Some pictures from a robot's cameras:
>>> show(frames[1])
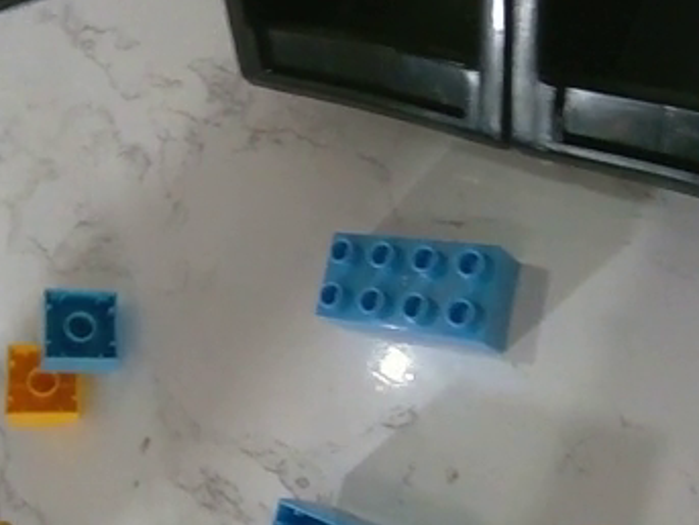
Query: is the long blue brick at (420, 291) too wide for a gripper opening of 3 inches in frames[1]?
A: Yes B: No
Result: B: No
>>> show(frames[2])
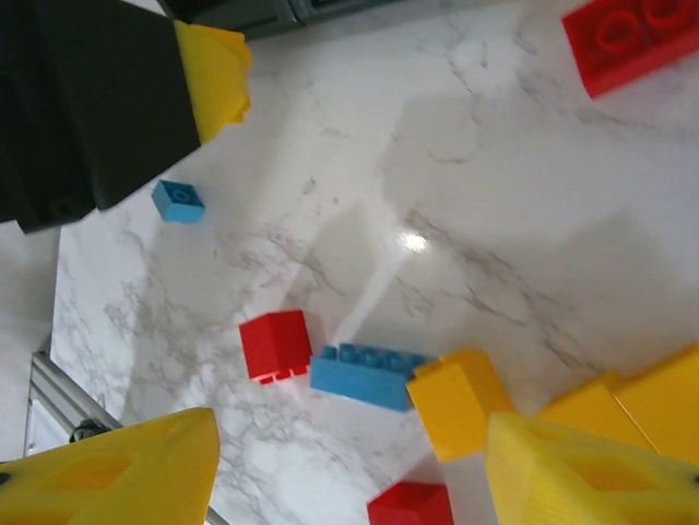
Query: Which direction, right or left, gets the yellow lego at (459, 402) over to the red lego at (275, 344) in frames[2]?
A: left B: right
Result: A: left
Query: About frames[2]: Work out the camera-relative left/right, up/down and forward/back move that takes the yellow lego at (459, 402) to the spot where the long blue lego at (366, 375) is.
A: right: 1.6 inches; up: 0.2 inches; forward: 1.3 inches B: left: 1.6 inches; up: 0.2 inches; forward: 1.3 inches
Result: B: left: 1.6 inches; up: 0.2 inches; forward: 1.3 inches
